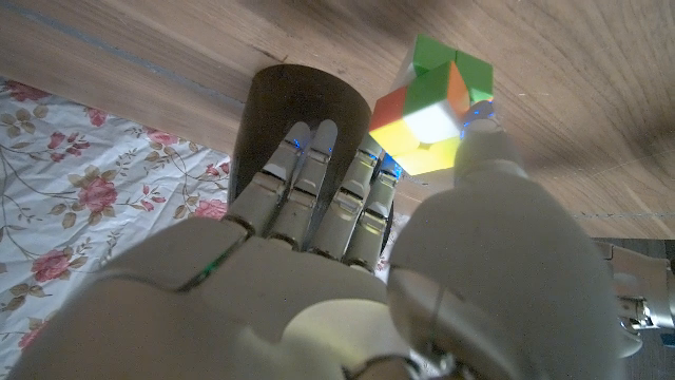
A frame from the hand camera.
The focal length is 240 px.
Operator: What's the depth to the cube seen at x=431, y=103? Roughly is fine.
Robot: ~11cm
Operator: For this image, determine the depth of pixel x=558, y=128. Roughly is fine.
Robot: ~25cm
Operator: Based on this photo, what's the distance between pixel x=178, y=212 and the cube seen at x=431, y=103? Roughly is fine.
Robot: ~55cm
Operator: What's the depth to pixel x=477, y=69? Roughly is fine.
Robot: ~13cm
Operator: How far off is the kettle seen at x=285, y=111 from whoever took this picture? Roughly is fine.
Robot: ~23cm
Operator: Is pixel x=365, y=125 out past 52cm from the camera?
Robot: No
